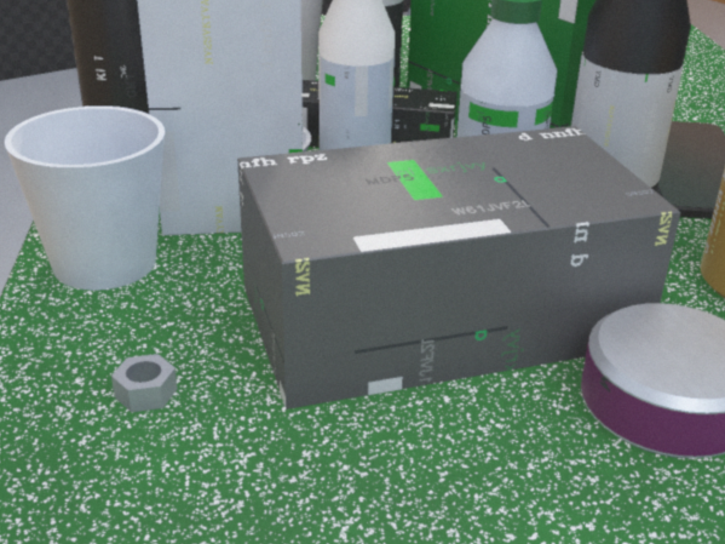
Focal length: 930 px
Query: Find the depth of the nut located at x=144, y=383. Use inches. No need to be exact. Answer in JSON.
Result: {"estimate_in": 17}
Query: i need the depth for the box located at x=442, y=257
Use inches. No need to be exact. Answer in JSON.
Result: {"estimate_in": 17}
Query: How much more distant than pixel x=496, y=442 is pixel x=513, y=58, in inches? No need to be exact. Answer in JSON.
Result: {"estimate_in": 5}
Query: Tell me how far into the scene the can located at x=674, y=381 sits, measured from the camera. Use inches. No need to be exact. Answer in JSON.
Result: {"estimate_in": 16}
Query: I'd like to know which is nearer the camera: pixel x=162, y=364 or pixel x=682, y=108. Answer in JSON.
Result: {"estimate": "pixel x=162, y=364"}
